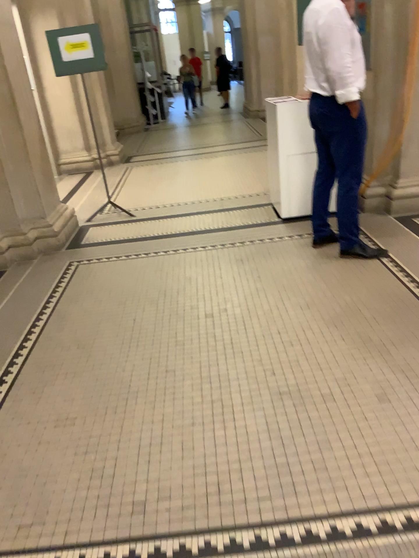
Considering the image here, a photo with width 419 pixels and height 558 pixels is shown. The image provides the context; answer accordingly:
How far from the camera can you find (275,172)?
13.7 feet

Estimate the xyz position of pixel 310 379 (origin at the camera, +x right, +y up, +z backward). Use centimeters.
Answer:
(47, -49, -216)

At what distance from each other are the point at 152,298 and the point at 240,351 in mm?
889

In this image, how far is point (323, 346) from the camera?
2393mm

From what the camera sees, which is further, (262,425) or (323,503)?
(262,425)

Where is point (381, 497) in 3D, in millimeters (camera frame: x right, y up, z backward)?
(578, -748, -1553)

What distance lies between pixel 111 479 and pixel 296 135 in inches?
122

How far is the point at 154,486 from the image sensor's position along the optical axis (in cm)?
170

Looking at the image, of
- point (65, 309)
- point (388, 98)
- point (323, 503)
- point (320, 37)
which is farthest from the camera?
point (388, 98)

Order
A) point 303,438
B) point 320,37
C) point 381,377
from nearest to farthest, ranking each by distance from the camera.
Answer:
point 303,438, point 381,377, point 320,37

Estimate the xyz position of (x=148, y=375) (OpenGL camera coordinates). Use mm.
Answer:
(-301, -512, -2334)

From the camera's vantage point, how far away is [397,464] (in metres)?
1.66

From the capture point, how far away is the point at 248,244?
3846mm

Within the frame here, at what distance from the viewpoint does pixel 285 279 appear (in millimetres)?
3154

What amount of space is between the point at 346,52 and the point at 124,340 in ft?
6.94

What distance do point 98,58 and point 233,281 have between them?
110 inches

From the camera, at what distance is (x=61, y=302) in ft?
10.5

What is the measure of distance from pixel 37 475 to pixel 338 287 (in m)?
2.00

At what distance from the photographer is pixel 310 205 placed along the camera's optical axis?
400cm

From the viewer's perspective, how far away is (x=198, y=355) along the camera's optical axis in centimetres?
245

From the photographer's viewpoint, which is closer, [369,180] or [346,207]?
[346,207]

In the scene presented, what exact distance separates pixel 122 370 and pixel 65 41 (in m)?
3.43

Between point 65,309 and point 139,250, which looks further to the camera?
point 139,250
